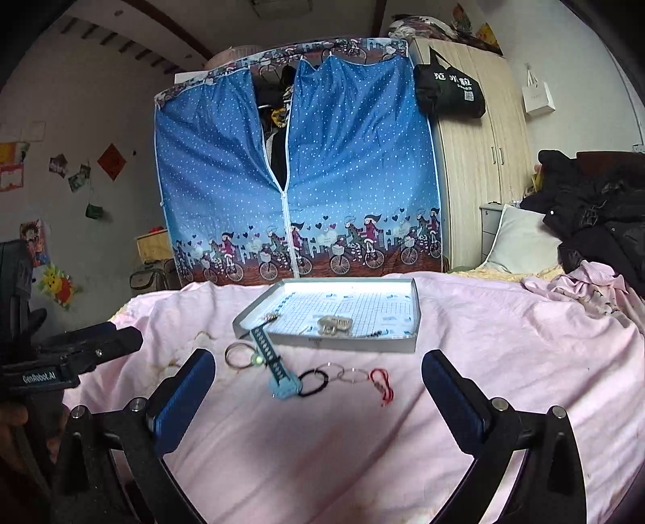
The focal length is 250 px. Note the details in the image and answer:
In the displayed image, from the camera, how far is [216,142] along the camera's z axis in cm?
107.5

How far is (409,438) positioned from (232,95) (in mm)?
1496

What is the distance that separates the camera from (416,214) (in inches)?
43.87

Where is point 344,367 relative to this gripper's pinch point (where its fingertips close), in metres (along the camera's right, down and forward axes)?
(0.037, 0.095, 0.227)

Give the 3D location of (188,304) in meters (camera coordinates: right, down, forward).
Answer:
(-0.349, 0.065, 0.600)

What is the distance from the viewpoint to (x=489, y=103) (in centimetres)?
87.7

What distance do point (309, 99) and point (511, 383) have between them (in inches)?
50.14

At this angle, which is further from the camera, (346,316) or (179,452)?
(346,316)

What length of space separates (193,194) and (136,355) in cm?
106.4

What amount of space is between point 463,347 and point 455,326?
0.05m

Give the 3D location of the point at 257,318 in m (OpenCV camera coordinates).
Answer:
(-0.137, 0.086, 0.541)

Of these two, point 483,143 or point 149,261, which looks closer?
point 483,143

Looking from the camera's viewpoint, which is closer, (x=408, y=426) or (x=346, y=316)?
(x=408, y=426)

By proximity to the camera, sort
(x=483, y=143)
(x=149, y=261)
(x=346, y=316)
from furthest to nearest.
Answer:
(x=149, y=261) > (x=483, y=143) > (x=346, y=316)

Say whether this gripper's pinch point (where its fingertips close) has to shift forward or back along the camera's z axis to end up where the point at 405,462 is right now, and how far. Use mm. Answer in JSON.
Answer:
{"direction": "forward", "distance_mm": 49}

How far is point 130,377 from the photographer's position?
12.01 inches

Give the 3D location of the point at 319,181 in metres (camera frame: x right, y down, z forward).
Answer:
(0.002, -0.461, 1.100)

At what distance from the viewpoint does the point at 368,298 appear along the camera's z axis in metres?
0.56

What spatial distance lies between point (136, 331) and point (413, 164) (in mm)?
1214

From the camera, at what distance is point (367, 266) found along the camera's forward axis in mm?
1201

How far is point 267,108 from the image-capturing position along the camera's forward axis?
1044mm

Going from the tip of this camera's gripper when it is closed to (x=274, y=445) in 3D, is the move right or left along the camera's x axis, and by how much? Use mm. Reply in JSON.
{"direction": "left", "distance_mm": 49}

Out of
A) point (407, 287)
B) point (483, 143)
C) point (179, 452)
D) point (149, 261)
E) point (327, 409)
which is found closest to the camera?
point (179, 452)

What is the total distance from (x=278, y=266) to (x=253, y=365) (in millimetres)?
890

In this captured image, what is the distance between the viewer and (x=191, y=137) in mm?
1080

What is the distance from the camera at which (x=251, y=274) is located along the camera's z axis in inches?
50.26

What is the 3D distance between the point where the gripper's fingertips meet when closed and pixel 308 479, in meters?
0.16
